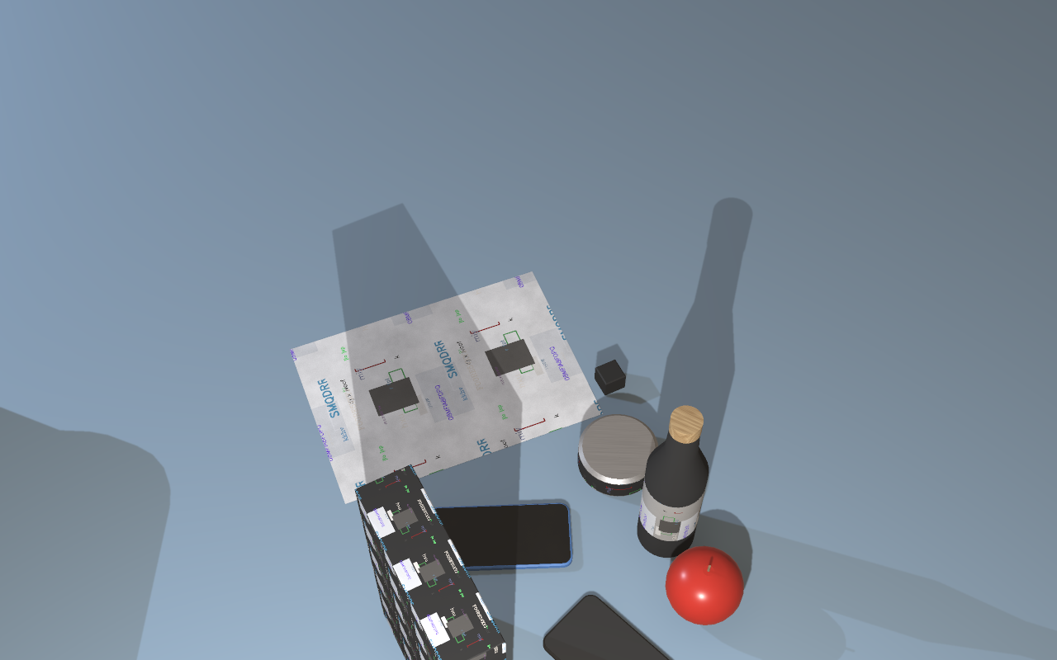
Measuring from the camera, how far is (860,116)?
1.735 meters

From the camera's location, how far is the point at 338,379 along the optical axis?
1513mm

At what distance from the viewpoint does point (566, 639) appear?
52.51 inches

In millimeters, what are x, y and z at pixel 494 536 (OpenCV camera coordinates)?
(-35, 214, 1396)

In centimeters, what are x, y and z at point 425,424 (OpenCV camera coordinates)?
(-11.3, 10.4, 148.0)

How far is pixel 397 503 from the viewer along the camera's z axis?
1.124 metres

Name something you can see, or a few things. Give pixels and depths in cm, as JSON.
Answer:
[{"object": "block", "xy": [609, 377], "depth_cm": 148.5}, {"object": "phone", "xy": [510, 535], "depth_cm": 139.7}]

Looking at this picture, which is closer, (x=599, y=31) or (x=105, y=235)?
(x=105, y=235)

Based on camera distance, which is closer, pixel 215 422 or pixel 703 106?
pixel 215 422

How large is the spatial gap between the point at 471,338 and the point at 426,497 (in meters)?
0.436

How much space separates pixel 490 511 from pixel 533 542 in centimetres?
5.7

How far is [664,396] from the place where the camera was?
4.922 ft

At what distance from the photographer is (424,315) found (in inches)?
61.47

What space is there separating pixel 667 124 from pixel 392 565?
32.75 inches

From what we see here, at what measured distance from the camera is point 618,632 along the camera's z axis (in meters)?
1.338

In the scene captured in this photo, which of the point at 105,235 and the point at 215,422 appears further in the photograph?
the point at 105,235

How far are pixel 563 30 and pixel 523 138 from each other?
0.662 feet

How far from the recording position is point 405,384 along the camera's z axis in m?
1.509
